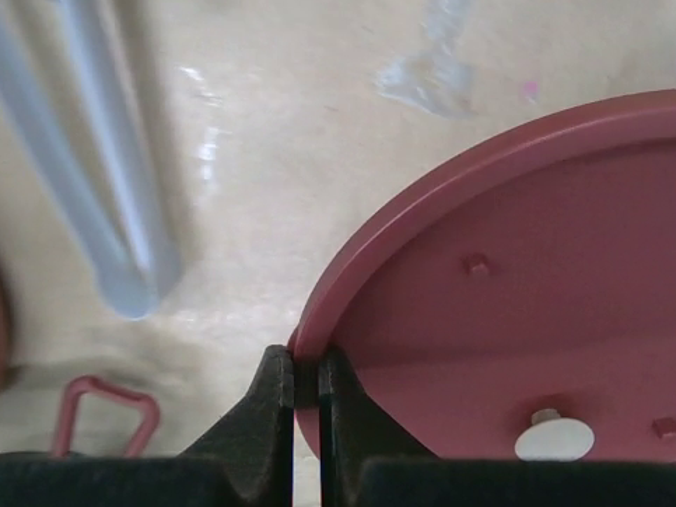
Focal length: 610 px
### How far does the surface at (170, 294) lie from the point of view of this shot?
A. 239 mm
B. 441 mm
A. 239 mm

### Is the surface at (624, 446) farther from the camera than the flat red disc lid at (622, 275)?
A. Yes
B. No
A. Yes

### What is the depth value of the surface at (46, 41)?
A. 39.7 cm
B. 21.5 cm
B. 21.5 cm

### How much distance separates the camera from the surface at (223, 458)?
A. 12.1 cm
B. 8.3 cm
B. 8.3 cm

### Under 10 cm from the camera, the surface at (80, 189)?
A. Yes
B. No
B. No

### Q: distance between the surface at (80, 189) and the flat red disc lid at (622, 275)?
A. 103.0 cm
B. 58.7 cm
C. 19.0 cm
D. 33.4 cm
C. 19.0 cm

